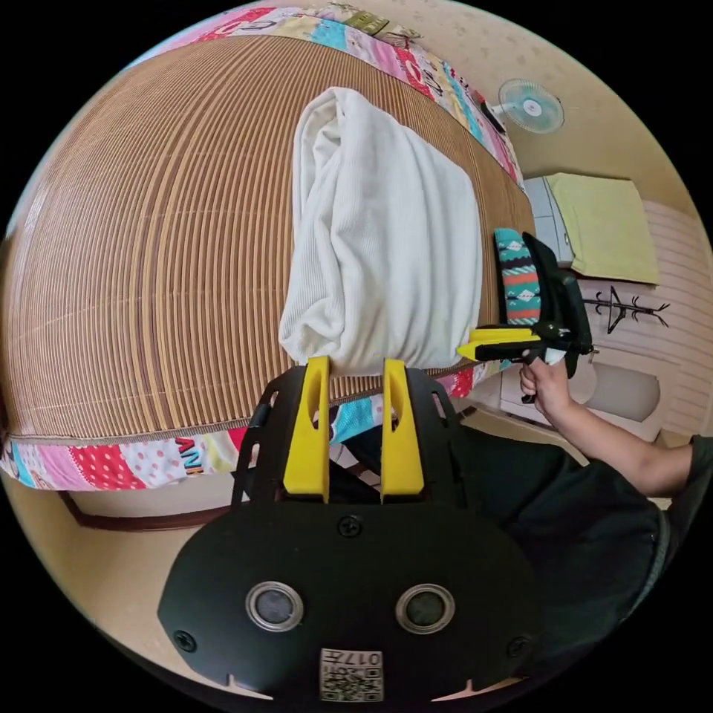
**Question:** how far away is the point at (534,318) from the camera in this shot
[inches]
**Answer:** ~18.9 inches

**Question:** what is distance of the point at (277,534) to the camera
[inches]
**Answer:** ~1.7 inches

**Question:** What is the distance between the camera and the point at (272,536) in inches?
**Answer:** ~1.6 inches

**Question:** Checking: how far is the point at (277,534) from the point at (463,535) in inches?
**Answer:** ~2.0 inches

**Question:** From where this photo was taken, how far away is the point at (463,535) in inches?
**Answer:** ~1.6 inches

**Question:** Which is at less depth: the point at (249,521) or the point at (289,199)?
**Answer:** the point at (249,521)

